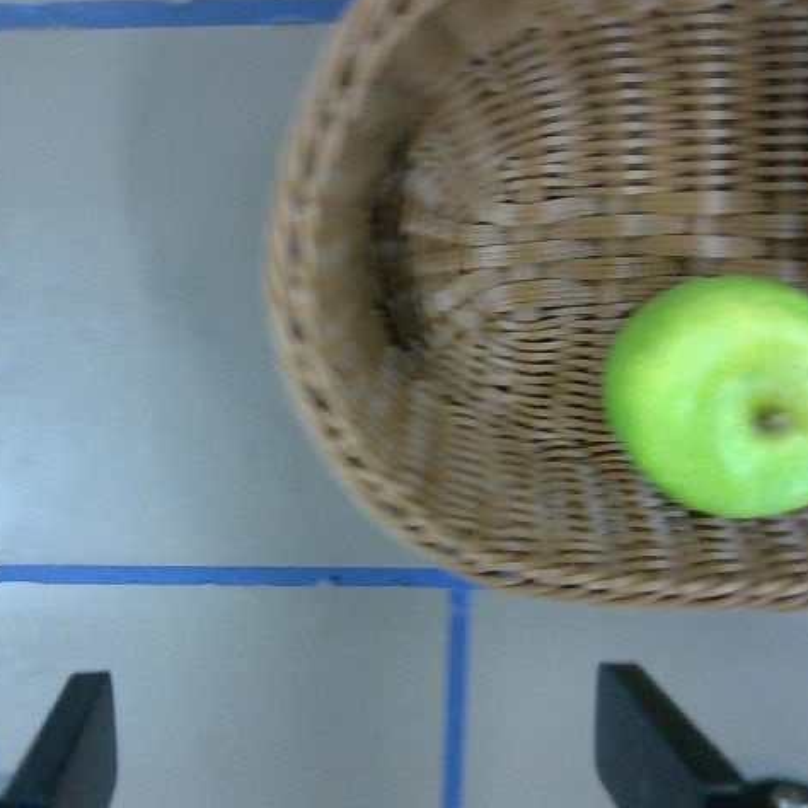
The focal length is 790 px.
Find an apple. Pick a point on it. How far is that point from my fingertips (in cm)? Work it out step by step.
Where the fingertips would meet: pixel (349, 684), depth ≈ 16.0 cm
Apple: pixel (718, 386), depth ≈ 26.7 cm
Ahead = object depth - fingertip depth = 26.7 - 16.0 = 10.7 cm
Right of the fingertips ≈ 13.2 cm
Down from the fingertips ≈ -6.2 cm
Distance = √(ahead² + right² + down²) = √(10.7² + 13.2² + (-6.2)²) = 18.1 cm
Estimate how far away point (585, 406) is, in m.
0.330
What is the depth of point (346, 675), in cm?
37.8
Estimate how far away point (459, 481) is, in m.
0.302
